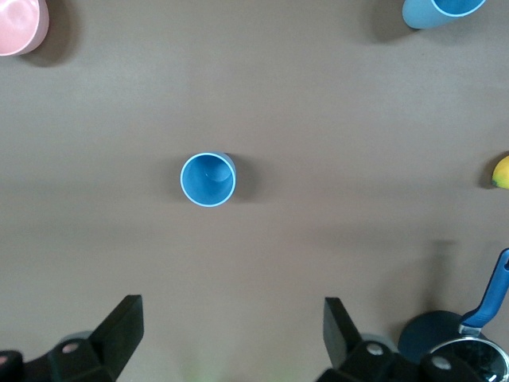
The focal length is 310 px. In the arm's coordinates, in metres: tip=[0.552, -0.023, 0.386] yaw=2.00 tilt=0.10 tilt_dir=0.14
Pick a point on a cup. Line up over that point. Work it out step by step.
Cup: pixel (209, 174)
Where the gripper would land: (254, 178)
Offset right in the image ≈ -0.078 m
Offset up in the image ≈ 0.009 m
Image right, in the arm's axes = (cos(yaw), sin(yaw)) = (cos(2.00), sin(2.00)) = (-0.416, 0.909)
Image up, in the arm's axes = (-sin(yaw), cos(yaw)) = (-0.909, -0.416)
Move = offset right × image right + offset up × image up = -0.078 × (-0.416, 0.909) + 0.009 × (-0.909, -0.416) = (0.024, -0.075) m
New position = tip + move = (0.552, -0.023) + (0.024, -0.075) = (0.576, -0.098) m
Length of the move = √(0.024² + (-0.075)²) = 0.079 m
Lined up already (within 0.02 m)? 0.079 ≥ 0.02, so no
